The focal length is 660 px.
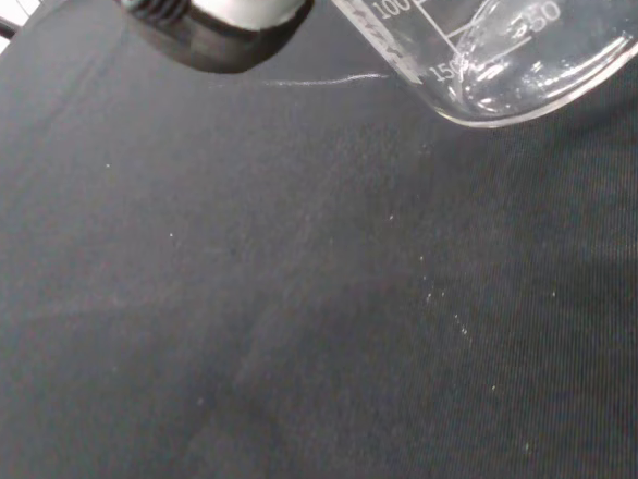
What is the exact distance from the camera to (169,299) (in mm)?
227

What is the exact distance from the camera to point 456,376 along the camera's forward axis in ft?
0.48

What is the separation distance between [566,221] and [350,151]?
85 mm

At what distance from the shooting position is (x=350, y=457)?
14.9 centimetres

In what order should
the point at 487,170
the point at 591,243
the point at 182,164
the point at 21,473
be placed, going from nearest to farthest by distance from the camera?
1. the point at 591,243
2. the point at 487,170
3. the point at 21,473
4. the point at 182,164

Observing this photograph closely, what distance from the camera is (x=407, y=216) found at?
185 mm

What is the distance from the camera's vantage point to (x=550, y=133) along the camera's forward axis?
174mm

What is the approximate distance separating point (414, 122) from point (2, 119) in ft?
1.25

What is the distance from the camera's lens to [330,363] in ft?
0.56

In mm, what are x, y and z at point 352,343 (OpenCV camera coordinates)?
(8, 27, 169)

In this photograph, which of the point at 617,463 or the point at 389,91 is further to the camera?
the point at 389,91

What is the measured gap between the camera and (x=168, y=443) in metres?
0.18

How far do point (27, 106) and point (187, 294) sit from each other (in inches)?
12.31

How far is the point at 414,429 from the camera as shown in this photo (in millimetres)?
144

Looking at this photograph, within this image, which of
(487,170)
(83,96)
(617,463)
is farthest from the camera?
(83,96)

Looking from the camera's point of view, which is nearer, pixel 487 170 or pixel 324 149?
pixel 487 170

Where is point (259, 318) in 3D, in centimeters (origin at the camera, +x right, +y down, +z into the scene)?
(-1.7, 2.3, 19.5)

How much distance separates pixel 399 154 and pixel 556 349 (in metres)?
0.09

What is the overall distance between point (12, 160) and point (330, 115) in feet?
0.85

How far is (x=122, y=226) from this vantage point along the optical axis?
279 mm

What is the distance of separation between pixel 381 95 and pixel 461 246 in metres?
0.08

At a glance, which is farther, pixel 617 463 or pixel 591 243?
pixel 591 243

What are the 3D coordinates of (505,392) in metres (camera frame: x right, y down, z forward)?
(0.039, 0.032, 0.137)
